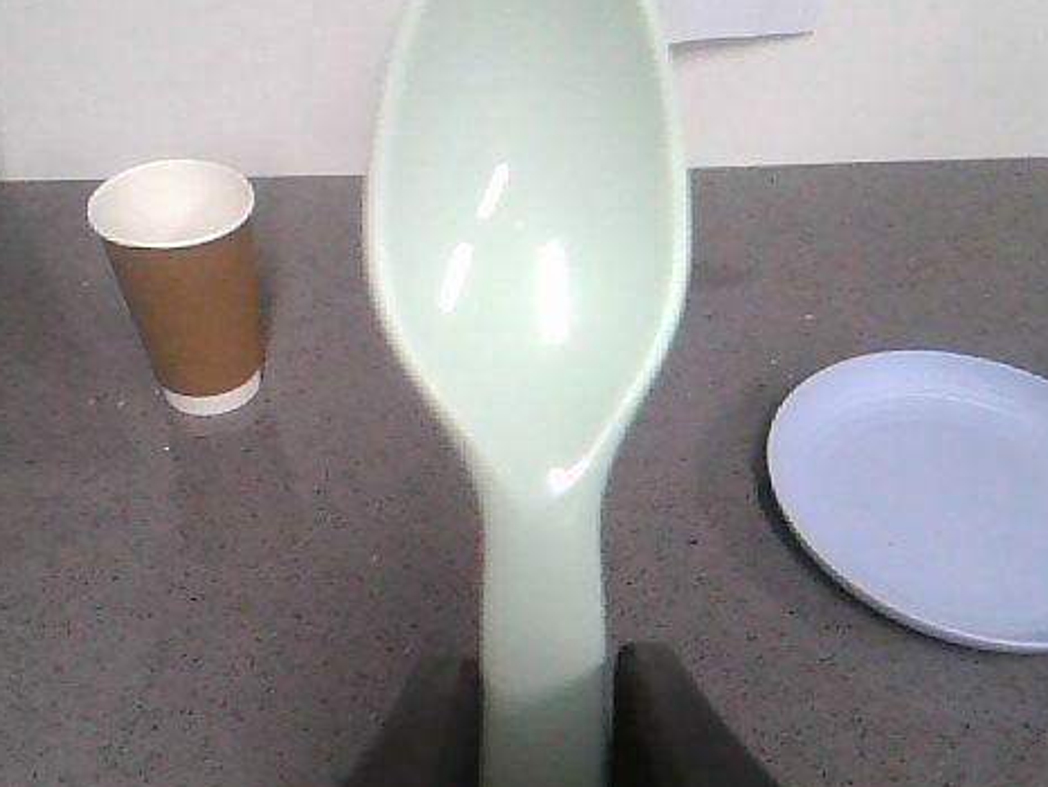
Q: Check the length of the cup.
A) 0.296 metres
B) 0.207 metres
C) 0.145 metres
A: C
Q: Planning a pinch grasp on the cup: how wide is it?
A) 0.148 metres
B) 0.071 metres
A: B
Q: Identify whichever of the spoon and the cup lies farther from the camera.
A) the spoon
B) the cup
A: B
